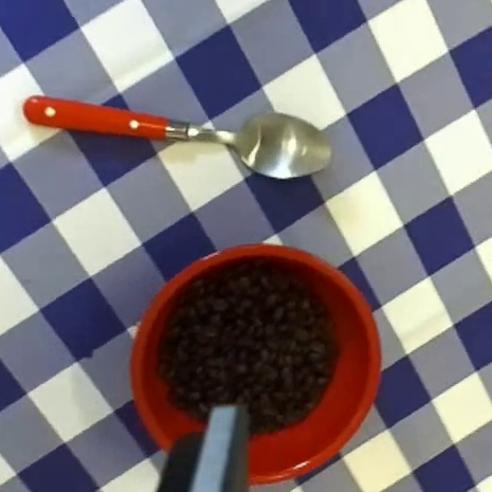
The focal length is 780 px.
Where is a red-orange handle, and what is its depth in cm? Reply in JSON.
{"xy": [72, 115], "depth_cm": 47.7}
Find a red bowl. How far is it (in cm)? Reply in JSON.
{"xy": [289, 451], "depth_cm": 53.8}
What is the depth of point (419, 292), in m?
0.563
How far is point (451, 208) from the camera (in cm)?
55.0
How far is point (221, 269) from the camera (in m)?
0.502
